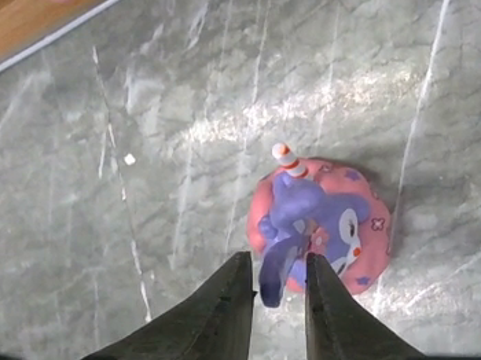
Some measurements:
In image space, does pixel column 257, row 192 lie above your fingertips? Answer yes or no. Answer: Yes.
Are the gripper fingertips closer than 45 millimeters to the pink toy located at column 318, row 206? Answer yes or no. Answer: Yes.
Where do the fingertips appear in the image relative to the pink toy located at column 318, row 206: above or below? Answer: Below.
